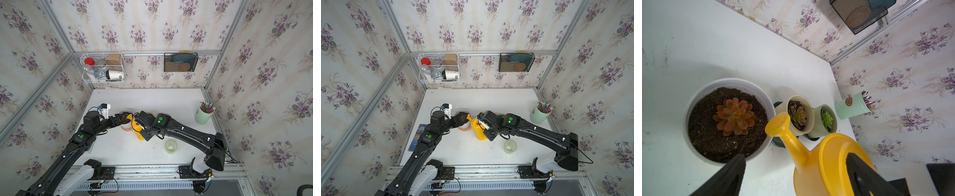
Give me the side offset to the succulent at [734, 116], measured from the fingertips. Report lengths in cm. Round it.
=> 10 to the left
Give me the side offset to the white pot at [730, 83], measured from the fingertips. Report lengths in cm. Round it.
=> 12 to the left
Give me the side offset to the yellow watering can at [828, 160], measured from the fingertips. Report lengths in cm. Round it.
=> 4 to the right
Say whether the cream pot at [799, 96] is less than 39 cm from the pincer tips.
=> yes
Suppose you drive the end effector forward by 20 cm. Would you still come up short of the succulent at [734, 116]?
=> no
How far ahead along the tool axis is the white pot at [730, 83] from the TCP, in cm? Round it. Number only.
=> 12
